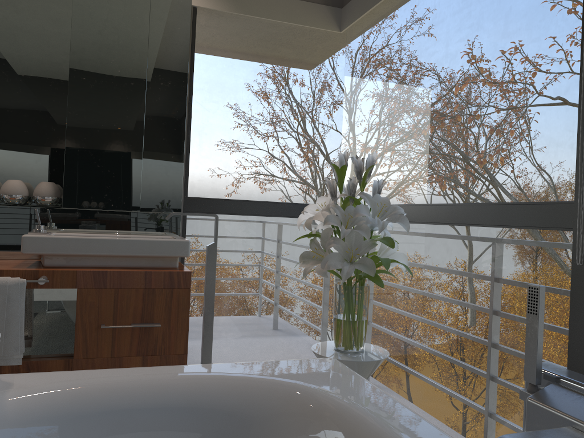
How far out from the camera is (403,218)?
1868 millimetres

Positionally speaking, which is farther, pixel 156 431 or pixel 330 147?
pixel 330 147

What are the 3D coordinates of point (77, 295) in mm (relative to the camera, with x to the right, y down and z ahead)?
(-967, 366, 2278)

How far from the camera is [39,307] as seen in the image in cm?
227

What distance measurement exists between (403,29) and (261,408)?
4.40m

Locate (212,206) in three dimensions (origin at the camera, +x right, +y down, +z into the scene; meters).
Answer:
(-0.47, -0.04, 2.97)

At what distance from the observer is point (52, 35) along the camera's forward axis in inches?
112

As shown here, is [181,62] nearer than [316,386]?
No

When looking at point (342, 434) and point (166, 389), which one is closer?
point (342, 434)

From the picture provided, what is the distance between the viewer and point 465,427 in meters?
51.2

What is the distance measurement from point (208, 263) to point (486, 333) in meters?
51.5

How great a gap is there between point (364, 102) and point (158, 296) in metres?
3.65

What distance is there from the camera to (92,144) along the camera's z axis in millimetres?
2710

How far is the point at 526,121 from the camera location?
13.0 meters

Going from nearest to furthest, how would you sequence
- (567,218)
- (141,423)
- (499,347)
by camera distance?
(141,423) < (567,218) < (499,347)

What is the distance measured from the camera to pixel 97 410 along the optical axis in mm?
1355

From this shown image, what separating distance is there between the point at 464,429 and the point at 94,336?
56.9 m

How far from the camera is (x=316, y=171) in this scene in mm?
23173

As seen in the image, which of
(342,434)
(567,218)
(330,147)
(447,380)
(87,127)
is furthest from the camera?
(447,380)

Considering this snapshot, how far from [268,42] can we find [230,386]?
8105 millimetres

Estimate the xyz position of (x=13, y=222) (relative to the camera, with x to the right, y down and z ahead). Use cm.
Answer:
(-143, 4, 260)

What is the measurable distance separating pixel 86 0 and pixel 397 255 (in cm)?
212

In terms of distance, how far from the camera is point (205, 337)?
8.71 feet
